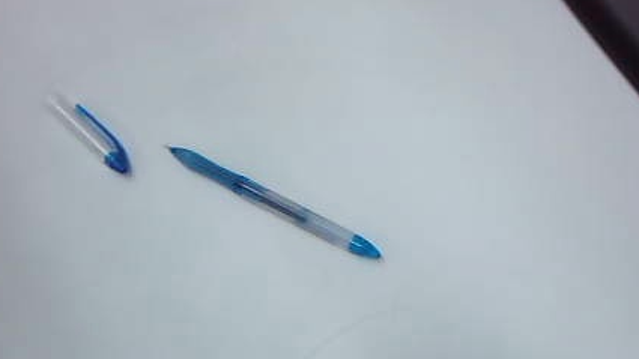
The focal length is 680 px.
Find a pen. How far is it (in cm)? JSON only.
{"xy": [304, 218], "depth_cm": 38.2}
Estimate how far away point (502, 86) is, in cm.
38.2
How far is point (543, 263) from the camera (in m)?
0.366
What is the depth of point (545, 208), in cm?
37.0
